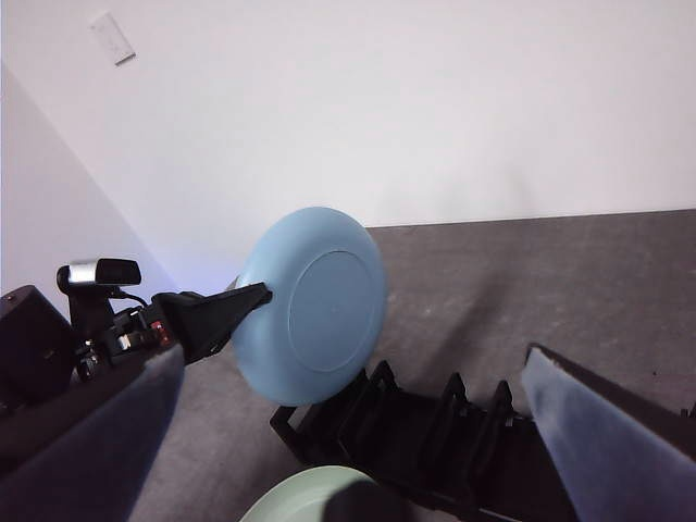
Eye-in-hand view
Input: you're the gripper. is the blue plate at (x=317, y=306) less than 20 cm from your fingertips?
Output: No
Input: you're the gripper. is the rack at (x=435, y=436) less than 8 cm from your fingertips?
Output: Yes
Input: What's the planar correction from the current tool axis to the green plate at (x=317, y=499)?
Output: 3.9 cm left, then 33.3 cm down
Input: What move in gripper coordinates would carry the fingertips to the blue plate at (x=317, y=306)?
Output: 3.2 cm left, then 10.9 cm down, then 24.5 cm forward
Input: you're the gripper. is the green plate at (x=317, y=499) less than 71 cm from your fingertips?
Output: Yes
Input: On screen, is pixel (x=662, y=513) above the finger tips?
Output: No
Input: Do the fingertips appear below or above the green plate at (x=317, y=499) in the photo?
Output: Above
